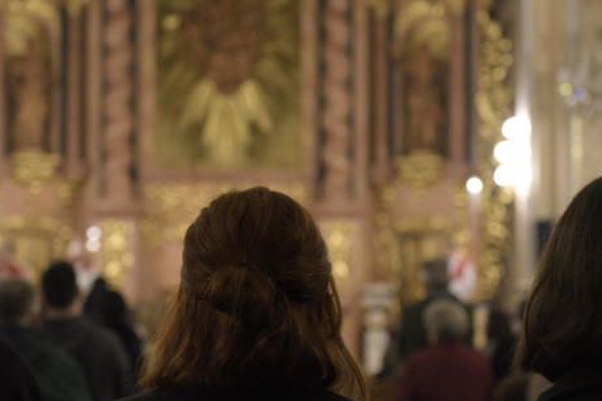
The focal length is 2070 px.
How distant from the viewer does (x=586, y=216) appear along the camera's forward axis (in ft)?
9.29

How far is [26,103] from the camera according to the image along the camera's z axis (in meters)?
25.7

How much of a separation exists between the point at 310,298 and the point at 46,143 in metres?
22.9

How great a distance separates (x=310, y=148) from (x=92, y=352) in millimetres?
17241

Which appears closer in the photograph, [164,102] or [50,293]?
[50,293]

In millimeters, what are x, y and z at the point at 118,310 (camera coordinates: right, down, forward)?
(-912, 549, 10384)

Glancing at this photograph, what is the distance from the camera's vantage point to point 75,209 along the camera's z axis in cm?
2595

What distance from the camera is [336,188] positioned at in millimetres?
25527

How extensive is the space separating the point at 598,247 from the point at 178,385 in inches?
29.1

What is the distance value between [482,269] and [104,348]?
54.2 ft

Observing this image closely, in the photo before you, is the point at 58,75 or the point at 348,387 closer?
the point at 348,387

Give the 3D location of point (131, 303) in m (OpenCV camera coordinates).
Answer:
(-1.98, 1.21, 24.30)

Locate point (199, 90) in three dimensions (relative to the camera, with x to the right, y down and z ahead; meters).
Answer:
(-1.26, -1.37, 25.79)

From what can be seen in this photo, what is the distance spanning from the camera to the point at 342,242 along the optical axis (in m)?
25.3

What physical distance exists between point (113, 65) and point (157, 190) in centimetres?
164

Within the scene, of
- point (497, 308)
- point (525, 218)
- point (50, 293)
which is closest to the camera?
point (50, 293)

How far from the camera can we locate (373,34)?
85.5ft

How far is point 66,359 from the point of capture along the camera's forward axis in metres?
7.40

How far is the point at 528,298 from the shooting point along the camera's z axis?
2.86 m

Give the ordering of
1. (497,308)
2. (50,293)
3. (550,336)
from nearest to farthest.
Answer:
(550,336) → (50,293) → (497,308)

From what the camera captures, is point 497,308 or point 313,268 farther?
point 497,308

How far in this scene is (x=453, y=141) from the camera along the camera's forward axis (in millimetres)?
25723

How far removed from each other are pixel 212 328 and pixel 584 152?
18.1 m
